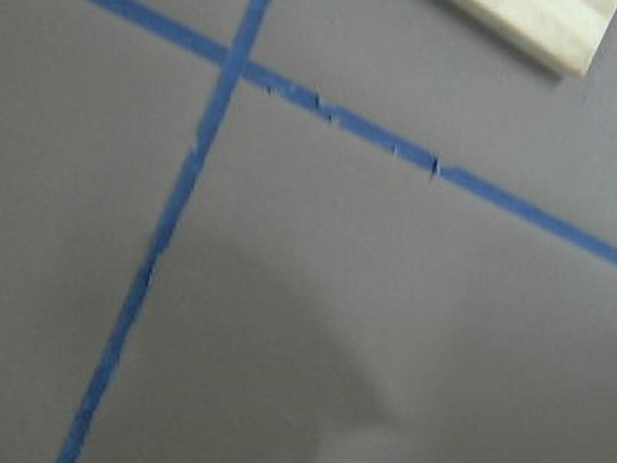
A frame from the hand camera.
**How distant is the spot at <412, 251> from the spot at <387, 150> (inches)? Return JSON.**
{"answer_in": 2.4}

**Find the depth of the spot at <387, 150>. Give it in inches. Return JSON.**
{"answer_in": 17.0}

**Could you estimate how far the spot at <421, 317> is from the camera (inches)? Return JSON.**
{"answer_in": 17.9}

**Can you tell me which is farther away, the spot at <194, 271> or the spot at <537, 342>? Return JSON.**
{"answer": "spot at <537, 342>"}

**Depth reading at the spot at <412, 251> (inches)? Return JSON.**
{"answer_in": 17.6}

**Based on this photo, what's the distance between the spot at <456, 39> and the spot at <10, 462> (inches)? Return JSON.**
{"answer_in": 12.6}

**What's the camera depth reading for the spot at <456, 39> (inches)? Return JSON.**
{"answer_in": 17.0}

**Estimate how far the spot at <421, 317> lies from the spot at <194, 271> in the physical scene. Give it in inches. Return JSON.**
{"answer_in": 5.4}

